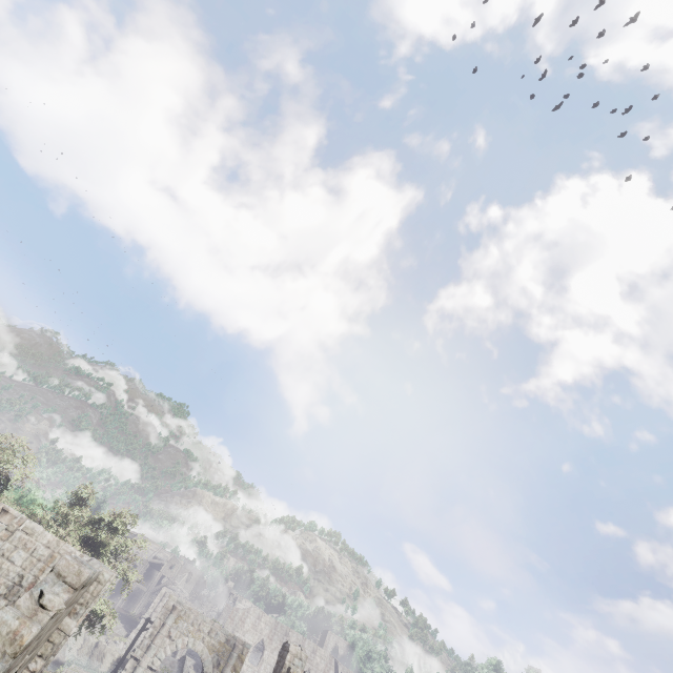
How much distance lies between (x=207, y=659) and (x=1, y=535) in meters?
19.8

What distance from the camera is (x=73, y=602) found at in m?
9.45

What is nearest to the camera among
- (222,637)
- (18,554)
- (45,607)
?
(45,607)

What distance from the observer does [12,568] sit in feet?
46.7

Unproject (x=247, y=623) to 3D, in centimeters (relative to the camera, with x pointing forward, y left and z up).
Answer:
(5162, 1363, -4396)

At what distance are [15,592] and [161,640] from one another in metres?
16.5

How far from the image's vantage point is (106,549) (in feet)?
67.6

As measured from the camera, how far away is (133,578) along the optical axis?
2128cm

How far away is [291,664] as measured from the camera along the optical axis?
20141mm

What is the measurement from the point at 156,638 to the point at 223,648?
5.07m

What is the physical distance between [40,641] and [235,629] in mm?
56078

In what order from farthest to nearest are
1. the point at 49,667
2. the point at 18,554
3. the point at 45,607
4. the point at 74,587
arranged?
1. the point at 49,667
2. the point at 18,554
3. the point at 74,587
4. the point at 45,607

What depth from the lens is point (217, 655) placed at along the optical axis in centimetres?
2580

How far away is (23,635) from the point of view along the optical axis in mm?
6066

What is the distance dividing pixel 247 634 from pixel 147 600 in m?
21.7

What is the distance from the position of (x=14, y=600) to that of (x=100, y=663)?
1539 inches

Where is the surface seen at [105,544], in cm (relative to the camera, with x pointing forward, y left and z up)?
(2078, 1425, -1283)

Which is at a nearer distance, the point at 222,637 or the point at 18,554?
the point at 18,554

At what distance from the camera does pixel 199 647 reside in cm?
2564

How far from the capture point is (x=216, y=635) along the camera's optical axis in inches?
1040

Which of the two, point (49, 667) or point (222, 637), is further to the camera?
point (49, 667)

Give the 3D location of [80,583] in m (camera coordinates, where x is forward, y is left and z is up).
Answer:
(7.99, 6.08, -5.86)

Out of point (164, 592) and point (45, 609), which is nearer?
point (45, 609)
